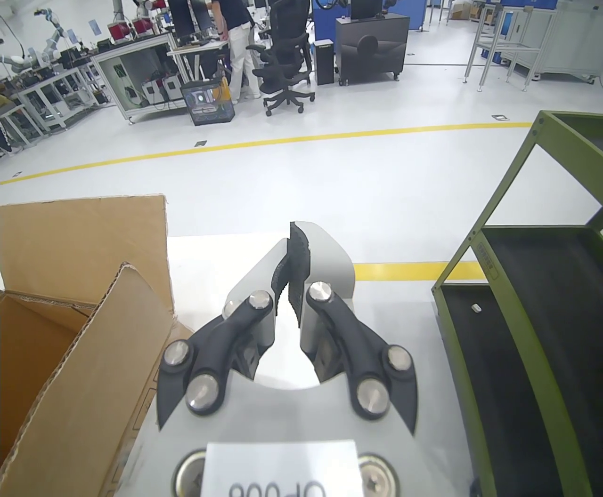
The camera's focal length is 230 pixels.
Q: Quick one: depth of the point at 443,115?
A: 2.084 m
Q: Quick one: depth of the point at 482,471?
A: 0.511 m
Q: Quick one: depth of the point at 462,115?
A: 2.043 m
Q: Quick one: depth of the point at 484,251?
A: 0.574 m
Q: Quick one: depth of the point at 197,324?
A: 0.396 m
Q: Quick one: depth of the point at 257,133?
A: 2.294 m
